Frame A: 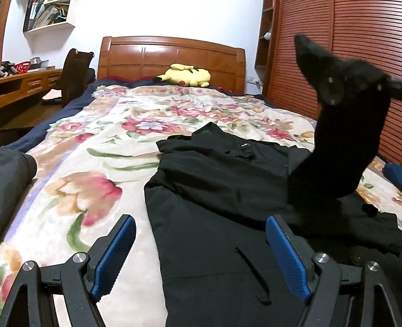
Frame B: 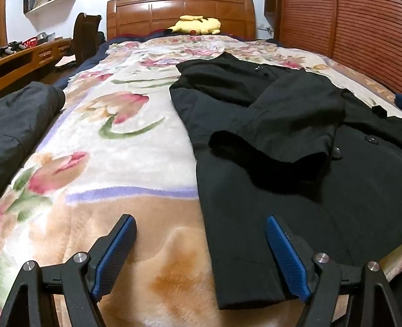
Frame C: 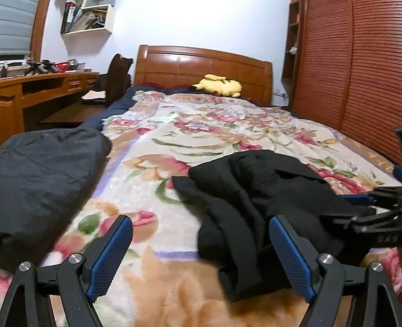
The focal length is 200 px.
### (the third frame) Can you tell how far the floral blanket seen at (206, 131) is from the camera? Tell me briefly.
Roughly 67 centimeters from the viewpoint.

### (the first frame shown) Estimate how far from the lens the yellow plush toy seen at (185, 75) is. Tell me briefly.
Maybe 138 centimeters.

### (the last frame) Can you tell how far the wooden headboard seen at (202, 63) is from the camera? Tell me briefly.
161 centimeters or so.

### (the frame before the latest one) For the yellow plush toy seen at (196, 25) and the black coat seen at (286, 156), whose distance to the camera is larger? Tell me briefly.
The yellow plush toy is farther.

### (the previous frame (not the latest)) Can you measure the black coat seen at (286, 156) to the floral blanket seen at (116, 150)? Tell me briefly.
Around 16 centimeters.

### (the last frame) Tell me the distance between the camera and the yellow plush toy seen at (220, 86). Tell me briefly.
Maybe 152 centimeters.

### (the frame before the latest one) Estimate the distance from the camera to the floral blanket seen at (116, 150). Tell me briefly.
Looks like 19 centimeters.

